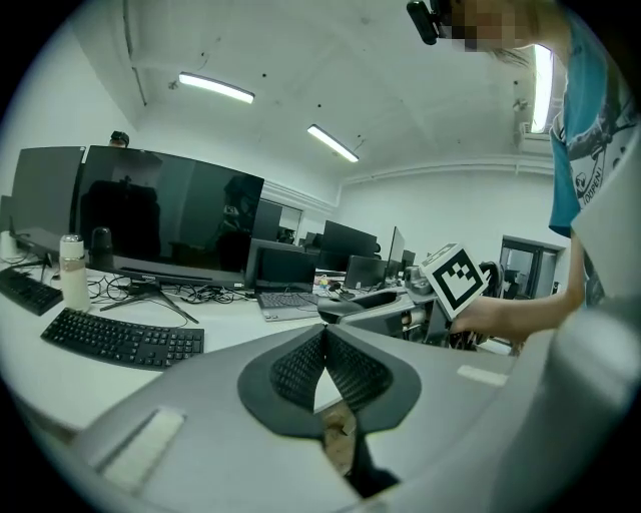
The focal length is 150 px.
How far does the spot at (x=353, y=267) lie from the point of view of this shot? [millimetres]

1061

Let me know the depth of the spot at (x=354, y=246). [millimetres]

1244

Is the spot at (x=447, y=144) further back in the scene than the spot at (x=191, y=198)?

Yes

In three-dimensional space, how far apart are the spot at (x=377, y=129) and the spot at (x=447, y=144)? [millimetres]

1359

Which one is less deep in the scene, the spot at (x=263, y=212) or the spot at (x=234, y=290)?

spot at (x=234, y=290)

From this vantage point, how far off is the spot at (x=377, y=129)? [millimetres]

2287

